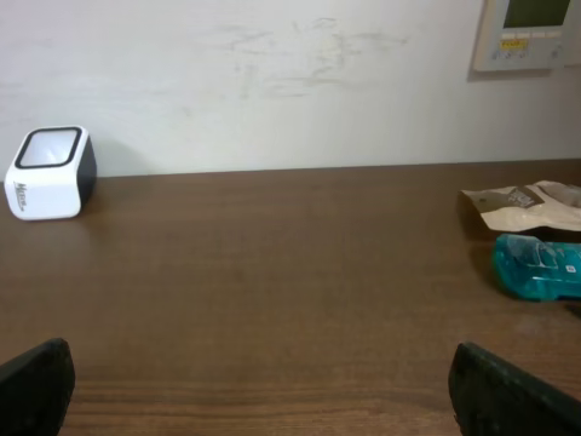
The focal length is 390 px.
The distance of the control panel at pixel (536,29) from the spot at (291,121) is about 0.357 m.
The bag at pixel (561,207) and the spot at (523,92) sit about 0.247 m from each other.
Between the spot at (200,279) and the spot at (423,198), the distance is 0.324 m.
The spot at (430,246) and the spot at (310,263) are 0.136 m apart.
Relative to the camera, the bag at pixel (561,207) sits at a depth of 0.449 m.
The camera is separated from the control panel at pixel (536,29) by 0.561 m.
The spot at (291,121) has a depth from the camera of 0.601 m.
